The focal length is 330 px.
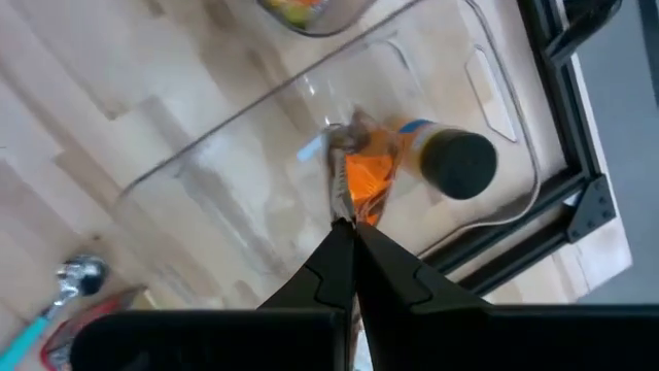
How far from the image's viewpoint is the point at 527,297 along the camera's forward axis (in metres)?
0.406

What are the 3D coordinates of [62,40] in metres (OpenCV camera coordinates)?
(-0.200, -0.109, 0.250)

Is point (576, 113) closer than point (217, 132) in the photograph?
No

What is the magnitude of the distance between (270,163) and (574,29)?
29.8cm

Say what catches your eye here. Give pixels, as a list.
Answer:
- small orange-and-brown sachet (362, 177)
- clear plastic bin (185, 170)

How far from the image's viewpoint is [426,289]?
0.065m

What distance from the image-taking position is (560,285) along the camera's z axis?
1.351 ft

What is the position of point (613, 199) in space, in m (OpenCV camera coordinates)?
(0.318, 0.016, 0.368)

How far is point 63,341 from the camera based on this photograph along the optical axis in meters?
0.277

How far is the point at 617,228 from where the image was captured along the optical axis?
15.70 inches

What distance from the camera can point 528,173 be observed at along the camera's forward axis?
360 mm

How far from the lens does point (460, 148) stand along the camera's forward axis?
21.4cm

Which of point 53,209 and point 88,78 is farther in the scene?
point 53,209

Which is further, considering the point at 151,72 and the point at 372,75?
the point at 372,75

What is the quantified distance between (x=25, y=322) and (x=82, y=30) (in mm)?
266

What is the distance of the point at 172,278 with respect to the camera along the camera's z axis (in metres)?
0.321

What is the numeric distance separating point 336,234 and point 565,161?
37.1 cm

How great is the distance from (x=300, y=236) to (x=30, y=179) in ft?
0.762
